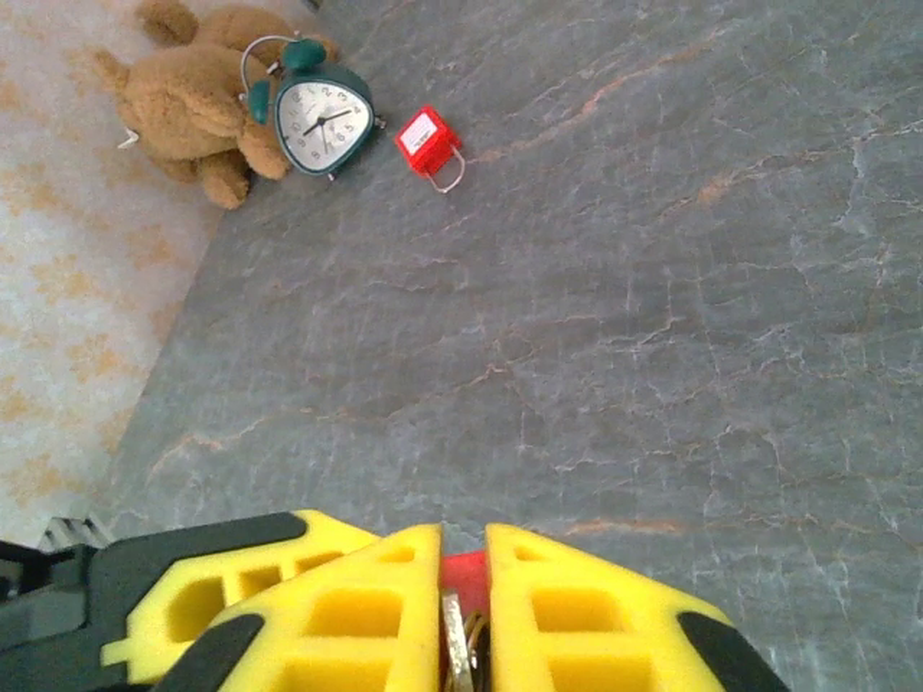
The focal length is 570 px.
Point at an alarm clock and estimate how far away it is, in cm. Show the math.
Position in the image: (325, 116)
Edges: (276, 128), (337, 65)
Size in pixels = √((337 − 276)² + (128 − 65)²) = 88 px
Actual size ≈ 7.2 cm
Distance = focal length × actual size ÷ size in pixels = 570 × 7.2 ÷ 88 = 46.6 cm
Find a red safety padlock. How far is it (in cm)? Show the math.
Position in the image: (427, 143)
Edges: (414, 171), (452, 133)
Size in pixels = √((452 − 414)² + (171 − 133)²) = 54 px
Actual size ≈ 3.9 cm
Distance = focal length × actual size ÷ size in pixels = 570 × 3.9 ÷ 54 = 41.2 cm
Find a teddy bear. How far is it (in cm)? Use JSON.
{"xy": [183, 114], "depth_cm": 52.1}
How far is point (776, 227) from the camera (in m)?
0.259
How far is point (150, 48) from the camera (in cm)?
62.3
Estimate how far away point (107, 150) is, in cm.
60.8
